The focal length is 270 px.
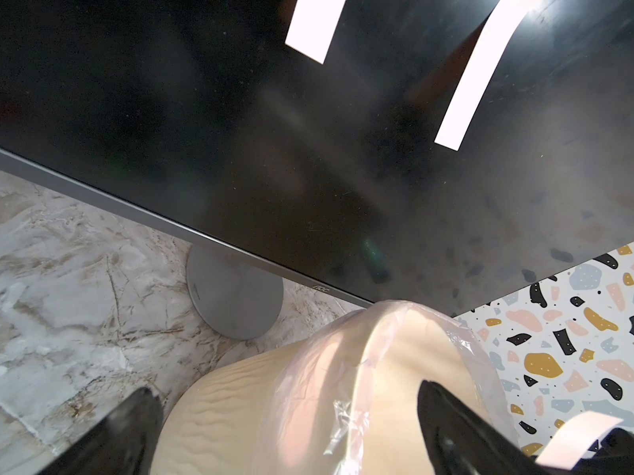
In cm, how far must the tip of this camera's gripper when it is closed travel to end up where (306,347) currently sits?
10.4

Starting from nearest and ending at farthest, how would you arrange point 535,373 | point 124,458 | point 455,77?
point 124,458 → point 455,77 → point 535,373

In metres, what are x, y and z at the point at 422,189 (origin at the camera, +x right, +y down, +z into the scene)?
(0.087, -0.038, 0.236)

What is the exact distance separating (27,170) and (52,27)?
0.281 feet

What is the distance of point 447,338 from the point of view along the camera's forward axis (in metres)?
0.26

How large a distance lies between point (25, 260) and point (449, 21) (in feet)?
1.39

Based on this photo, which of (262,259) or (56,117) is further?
(262,259)

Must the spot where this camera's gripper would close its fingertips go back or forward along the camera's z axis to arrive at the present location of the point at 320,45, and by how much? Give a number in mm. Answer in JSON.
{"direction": "forward", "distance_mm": 33}

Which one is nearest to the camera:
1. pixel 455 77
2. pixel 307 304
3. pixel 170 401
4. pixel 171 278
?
pixel 455 77

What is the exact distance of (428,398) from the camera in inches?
3.54

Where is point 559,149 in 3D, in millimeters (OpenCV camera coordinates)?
(191, -65, 235)

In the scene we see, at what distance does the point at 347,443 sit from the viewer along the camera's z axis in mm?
130

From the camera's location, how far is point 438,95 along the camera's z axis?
0.579ft

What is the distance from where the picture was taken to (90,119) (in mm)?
139

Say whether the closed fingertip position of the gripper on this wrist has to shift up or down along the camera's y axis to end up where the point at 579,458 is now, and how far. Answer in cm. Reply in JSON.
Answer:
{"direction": "down", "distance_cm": 6.8}

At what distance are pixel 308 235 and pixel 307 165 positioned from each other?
0.07 meters

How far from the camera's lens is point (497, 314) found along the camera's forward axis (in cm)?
75.2

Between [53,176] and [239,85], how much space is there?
13.1 centimetres

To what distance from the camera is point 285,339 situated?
0.49 metres

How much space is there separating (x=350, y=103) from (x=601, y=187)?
10.97 inches

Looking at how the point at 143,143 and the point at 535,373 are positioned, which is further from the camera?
the point at 535,373

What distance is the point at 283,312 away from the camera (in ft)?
1.68

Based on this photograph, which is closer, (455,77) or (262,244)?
(455,77)

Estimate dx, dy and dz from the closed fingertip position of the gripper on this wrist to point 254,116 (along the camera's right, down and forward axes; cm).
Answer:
(-2.9, -12.1, 6.7)

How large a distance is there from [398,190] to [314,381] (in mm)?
154

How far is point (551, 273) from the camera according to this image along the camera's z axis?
0.42m

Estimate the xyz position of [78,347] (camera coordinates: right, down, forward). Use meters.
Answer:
(-0.269, 0.116, 0.269)
